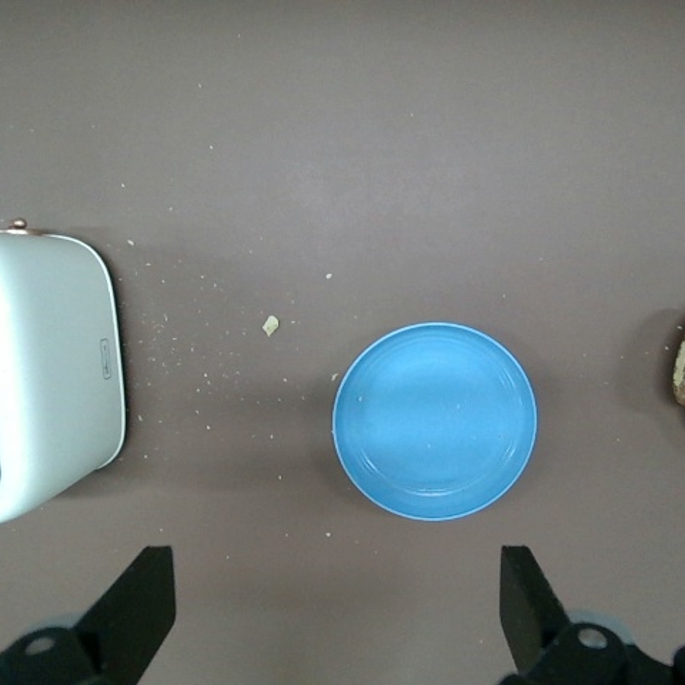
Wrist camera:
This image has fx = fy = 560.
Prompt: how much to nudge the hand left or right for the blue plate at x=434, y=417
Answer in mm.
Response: Just about 70 mm to the right.

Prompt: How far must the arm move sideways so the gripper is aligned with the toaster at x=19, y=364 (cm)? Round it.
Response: About 25 cm to the left, I think.

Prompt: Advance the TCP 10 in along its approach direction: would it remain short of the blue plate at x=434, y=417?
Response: Yes.

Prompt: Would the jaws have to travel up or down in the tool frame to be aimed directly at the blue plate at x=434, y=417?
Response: The gripper should go down.

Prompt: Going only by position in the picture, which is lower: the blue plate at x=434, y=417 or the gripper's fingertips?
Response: In the picture, the gripper's fingertips appear lower than the blue plate at x=434, y=417.

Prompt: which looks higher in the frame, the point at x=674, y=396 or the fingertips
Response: The point at x=674, y=396 is higher in the frame.

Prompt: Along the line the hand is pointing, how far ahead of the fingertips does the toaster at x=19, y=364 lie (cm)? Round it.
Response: Close to 23 cm.

